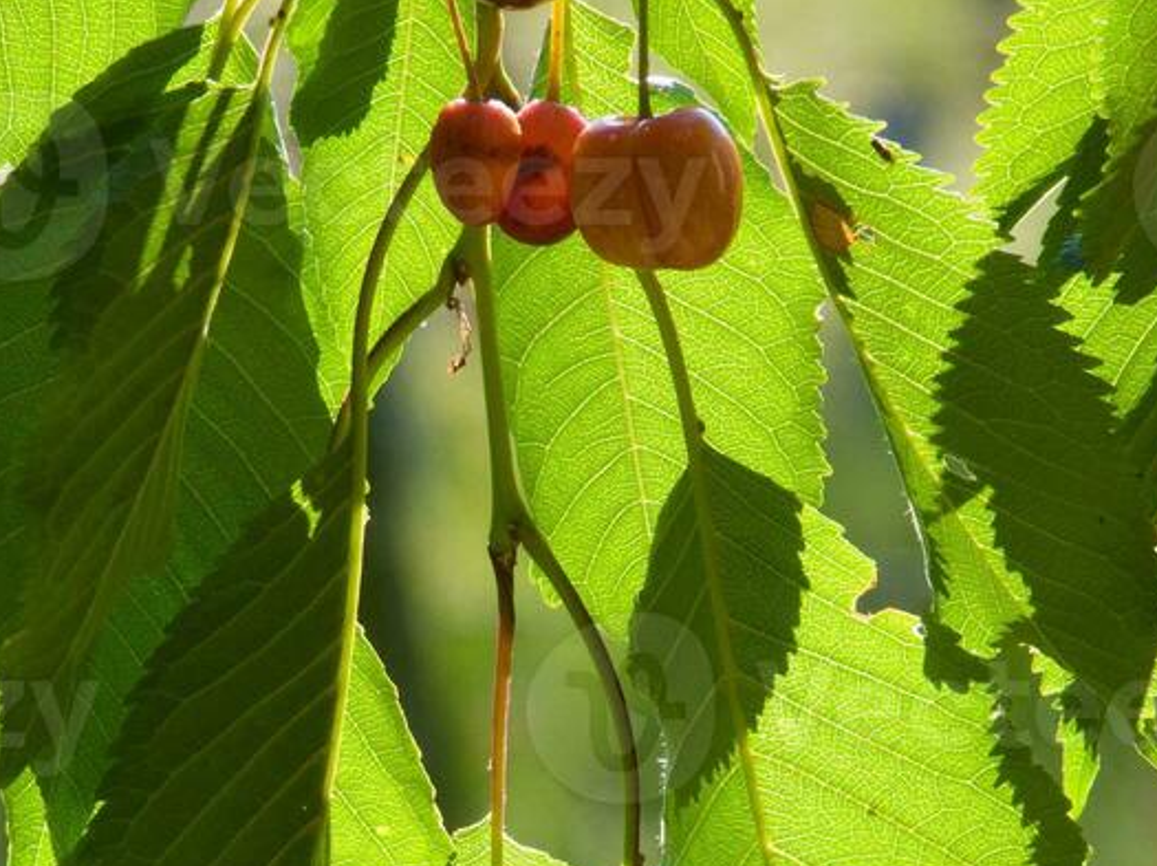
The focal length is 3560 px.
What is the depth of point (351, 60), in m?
0.409
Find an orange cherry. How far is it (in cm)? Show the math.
Location: (657, 190)
Opposite edges: (574, 190), (741, 190)
Size in pixels = 741 - 574 = 167 px
Real size: about 1.8 cm
Distance from the camera = focal length * real size / size in pixels = 3560 * 1.8 / 167 = 38.4 cm
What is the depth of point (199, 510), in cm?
39.7
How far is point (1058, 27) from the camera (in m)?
0.406
